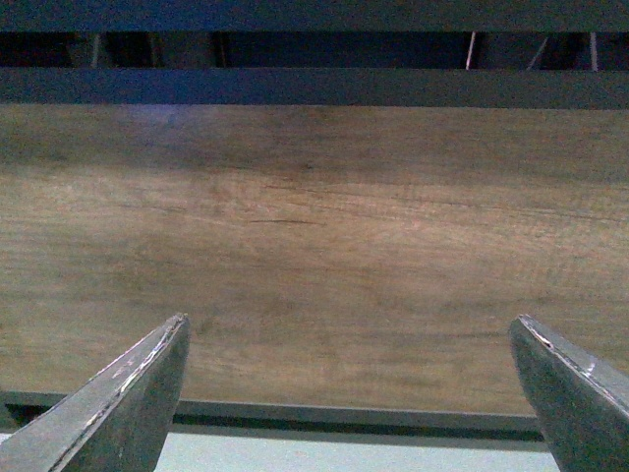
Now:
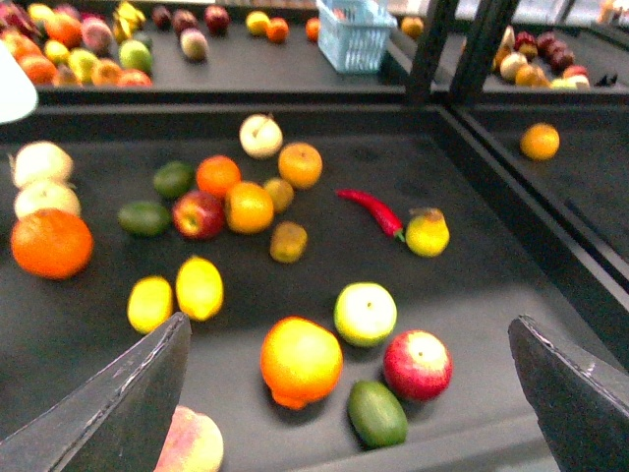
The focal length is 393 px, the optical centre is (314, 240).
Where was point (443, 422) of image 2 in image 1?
out of view
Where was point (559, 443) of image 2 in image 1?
on the gripper
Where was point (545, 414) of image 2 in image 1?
on the gripper
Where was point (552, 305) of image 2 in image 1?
out of view
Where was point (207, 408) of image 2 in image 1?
out of view
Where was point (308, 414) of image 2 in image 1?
out of view
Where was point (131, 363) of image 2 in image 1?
on the gripper
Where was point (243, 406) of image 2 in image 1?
out of view
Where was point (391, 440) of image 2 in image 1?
out of view
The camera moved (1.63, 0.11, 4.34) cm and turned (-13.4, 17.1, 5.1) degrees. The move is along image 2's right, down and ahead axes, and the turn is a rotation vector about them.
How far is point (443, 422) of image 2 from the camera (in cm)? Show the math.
Same point in image 1: out of view, so can't triangulate
Depth ≈ 48.2 cm
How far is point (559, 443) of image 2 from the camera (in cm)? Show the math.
Same point in image 1: it moves with the camera, so can't triangulate
Depth ≈ 8.4 cm
